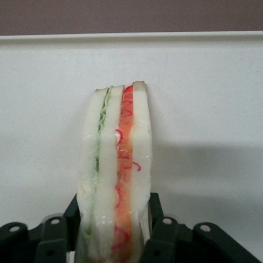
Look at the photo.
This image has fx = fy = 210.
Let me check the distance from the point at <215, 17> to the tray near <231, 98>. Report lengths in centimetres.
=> 7.3 cm
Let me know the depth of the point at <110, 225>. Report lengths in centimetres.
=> 12.1 cm
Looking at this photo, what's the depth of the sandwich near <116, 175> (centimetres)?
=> 13.4 cm
